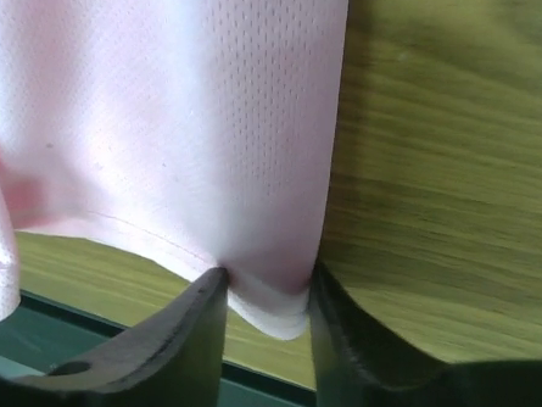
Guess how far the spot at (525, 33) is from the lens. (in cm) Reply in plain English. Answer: Around 7.5cm.
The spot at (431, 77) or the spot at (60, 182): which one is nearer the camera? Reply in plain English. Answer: the spot at (431, 77)
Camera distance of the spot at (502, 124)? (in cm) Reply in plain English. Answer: Roughly 8.8cm.
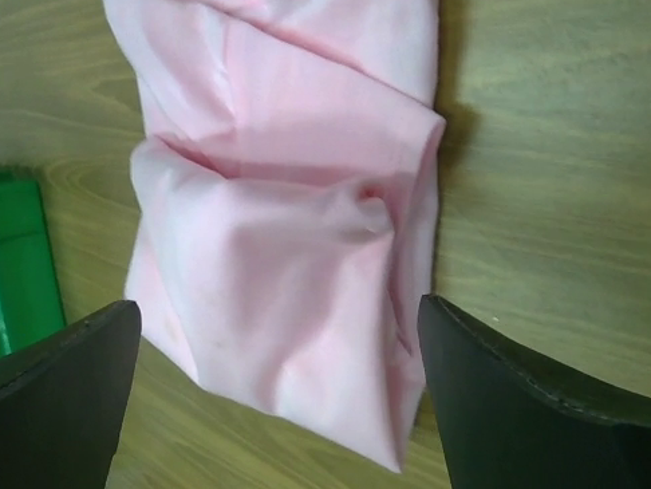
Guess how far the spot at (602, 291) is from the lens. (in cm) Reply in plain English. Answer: Around 19.7cm.
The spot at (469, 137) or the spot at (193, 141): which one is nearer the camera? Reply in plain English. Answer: the spot at (469, 137)
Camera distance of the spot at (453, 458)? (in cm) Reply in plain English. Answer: Roughly 12.2cm.
